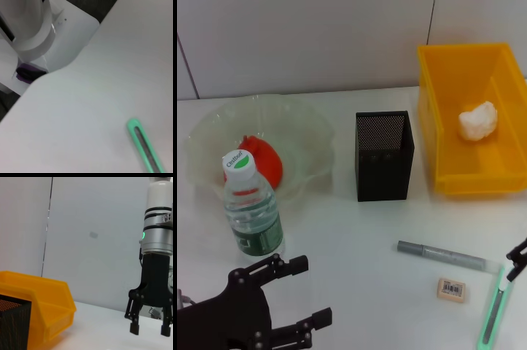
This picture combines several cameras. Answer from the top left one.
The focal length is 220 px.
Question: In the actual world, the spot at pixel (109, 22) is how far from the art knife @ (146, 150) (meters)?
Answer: 0.163 m

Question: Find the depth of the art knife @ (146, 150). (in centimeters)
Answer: The camera is 24.4 cm from the art knife @ (146, 150).

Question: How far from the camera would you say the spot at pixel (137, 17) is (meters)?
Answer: 0.285 m or so.

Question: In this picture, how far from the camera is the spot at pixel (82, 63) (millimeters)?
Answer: Somewhere near 268 mm.

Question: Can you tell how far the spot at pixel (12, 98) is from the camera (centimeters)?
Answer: Approximately 109.1 cm.

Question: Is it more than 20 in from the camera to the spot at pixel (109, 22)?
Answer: No.

